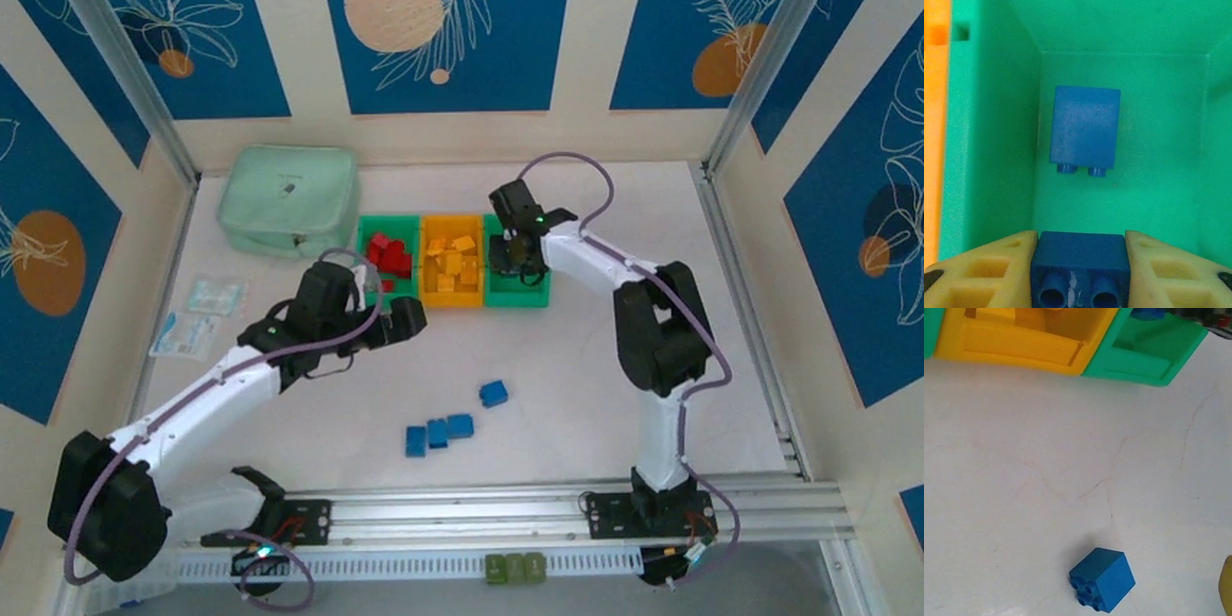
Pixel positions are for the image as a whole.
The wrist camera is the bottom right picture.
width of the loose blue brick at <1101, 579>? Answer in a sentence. I'd say 5.4 centimetres.
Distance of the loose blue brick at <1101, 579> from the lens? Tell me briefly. 26.6 centimetres.
